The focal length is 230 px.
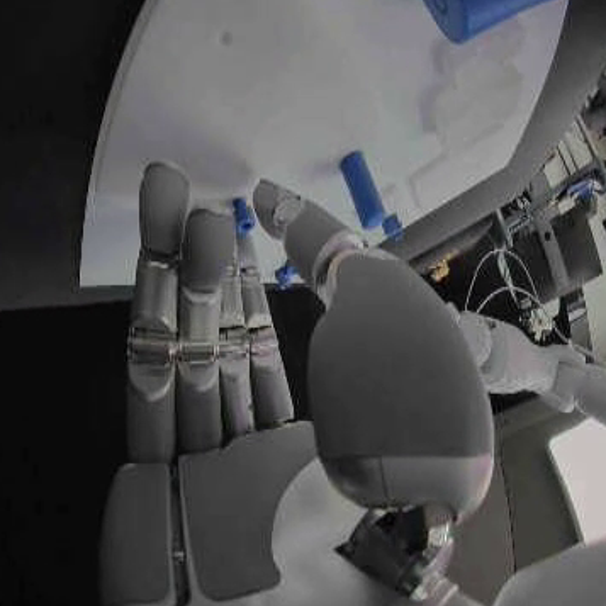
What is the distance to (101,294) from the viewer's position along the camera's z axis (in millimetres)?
188

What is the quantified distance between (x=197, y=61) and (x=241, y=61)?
17 mm

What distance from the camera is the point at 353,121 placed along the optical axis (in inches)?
4.48

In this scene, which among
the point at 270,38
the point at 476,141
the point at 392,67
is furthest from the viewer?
the point at 476,141

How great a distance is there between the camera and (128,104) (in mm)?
57

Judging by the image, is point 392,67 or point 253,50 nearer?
point 253,50

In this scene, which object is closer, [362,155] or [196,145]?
[196,145]

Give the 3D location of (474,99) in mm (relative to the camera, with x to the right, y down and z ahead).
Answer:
(133, -123, 119)

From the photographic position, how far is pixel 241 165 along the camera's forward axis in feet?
0.372

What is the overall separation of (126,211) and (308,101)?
0.361 ft

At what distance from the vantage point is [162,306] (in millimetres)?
71

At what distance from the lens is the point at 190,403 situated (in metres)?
0.079

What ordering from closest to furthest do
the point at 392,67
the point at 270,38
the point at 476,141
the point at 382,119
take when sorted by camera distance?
the point at 270,38 < the point at 392,67 < the point at 382,119 < the point at 476,141

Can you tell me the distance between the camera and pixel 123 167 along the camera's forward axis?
0.257 ft

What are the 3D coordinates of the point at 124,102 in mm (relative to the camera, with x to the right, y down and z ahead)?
(-66, -59, 56)

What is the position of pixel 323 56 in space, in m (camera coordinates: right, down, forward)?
(0.009, -0.082, 0.074)

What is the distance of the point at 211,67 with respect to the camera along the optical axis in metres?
0.061

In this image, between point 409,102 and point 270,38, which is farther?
point 409,102

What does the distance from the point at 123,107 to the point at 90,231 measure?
3.06 inches

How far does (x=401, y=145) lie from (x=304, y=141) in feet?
0.277

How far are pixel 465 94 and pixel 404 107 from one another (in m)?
0.059

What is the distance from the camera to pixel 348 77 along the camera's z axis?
3.40 inches
